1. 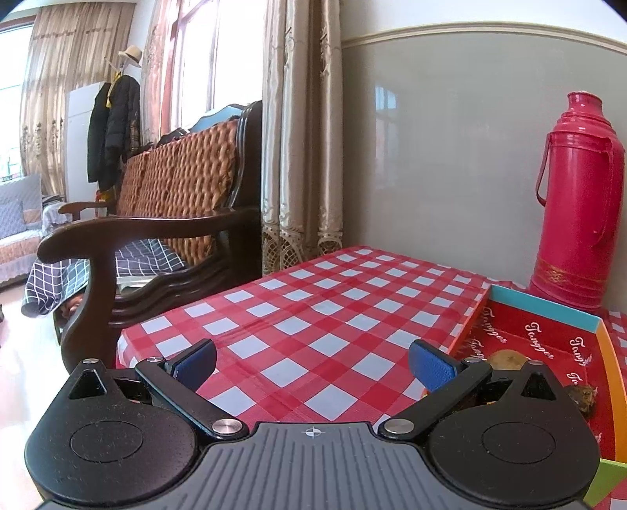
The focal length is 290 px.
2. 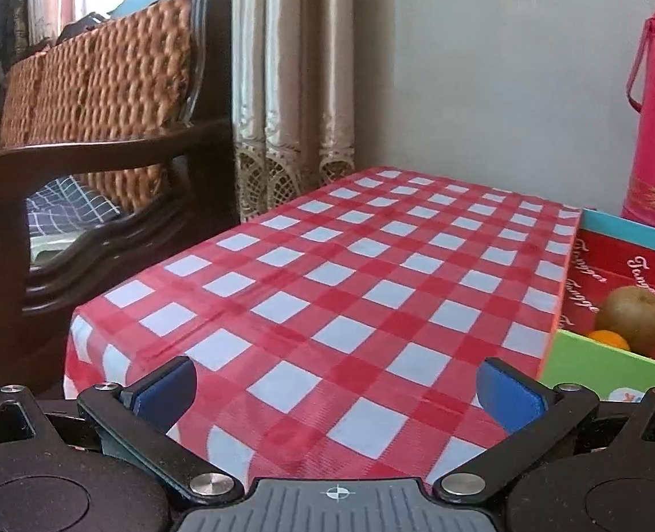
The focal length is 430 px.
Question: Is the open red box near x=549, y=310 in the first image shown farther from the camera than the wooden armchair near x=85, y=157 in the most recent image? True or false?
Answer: False.

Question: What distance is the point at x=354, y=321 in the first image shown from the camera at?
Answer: 35 centimeters.

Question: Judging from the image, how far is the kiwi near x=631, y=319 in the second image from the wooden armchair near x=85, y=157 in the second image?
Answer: 65 centimeters.

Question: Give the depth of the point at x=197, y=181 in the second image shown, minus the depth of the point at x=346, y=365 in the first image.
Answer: 47 centimeters.

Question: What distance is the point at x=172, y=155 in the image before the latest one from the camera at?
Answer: 108 centimeters.

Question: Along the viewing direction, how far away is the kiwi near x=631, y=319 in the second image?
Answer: 21 centimeters.

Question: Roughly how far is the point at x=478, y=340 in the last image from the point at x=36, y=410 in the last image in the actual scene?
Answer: 26 centimeters.

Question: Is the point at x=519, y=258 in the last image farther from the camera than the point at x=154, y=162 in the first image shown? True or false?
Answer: False.

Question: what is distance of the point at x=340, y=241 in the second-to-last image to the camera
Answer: 71 centimeters.

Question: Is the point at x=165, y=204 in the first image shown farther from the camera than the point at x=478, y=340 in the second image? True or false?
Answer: True.

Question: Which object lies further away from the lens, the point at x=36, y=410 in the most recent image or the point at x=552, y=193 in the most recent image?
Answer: The point at x=552, y=193 in the most recent image.

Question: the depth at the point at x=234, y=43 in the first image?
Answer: 101 centimeters.

